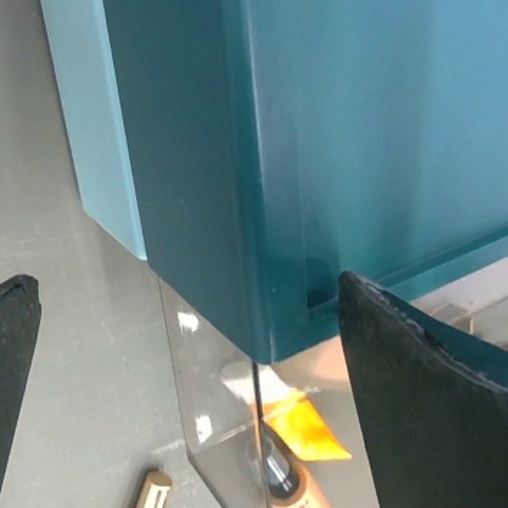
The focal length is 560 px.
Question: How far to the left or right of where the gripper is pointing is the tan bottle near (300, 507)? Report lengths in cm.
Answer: 8 cm to the right

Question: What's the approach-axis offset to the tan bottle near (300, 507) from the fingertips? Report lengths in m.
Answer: Roughly 0.01 m

